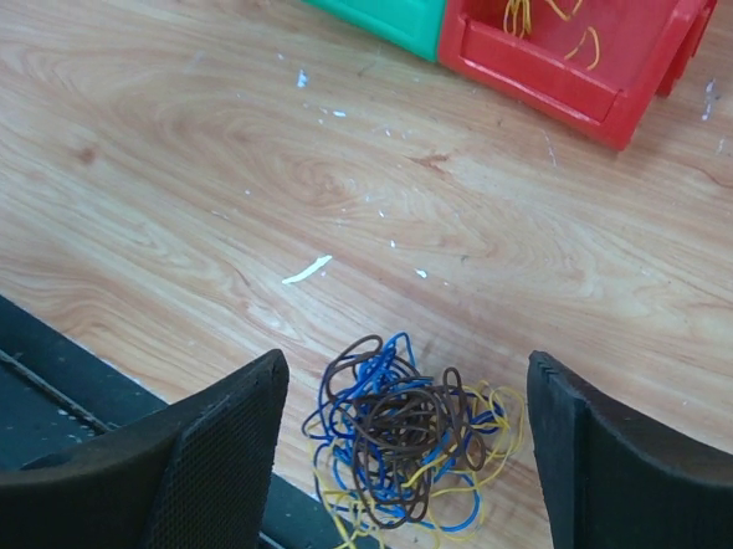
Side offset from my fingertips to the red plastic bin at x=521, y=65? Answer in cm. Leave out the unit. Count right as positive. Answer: 5.4
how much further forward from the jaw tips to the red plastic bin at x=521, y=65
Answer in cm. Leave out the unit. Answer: 19.5
